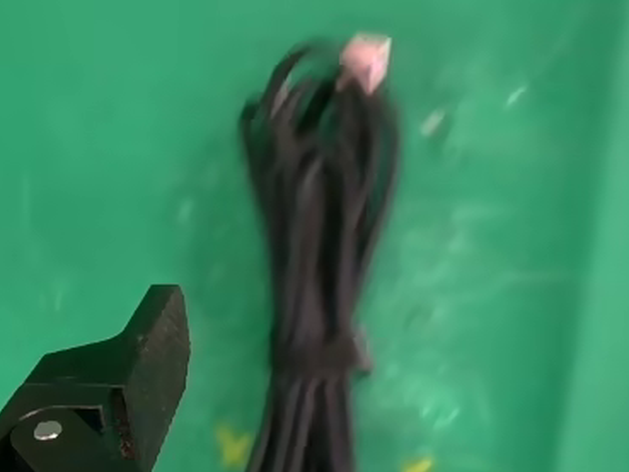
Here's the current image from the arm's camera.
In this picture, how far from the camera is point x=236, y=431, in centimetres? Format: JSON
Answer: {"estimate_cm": 25.0}
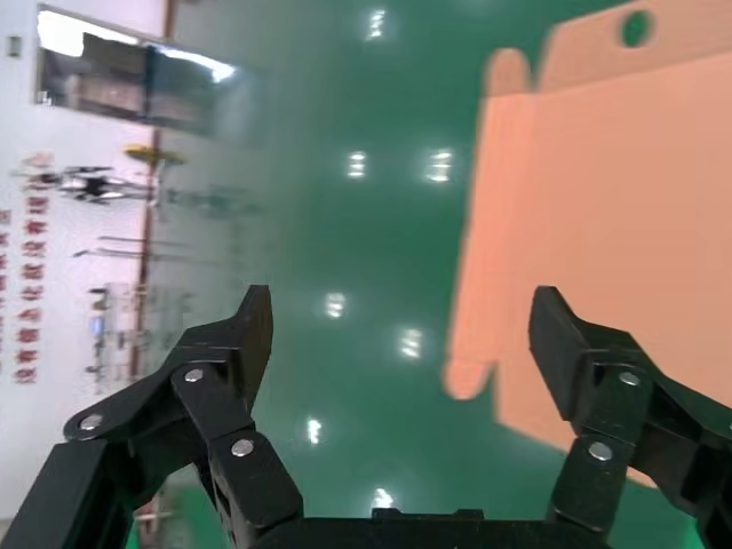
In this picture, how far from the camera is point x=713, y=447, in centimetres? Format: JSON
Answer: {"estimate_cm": 9.6}
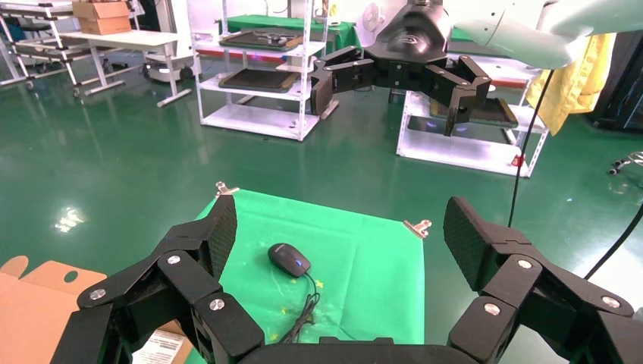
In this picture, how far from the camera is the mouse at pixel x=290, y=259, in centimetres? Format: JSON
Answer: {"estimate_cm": 70.8}
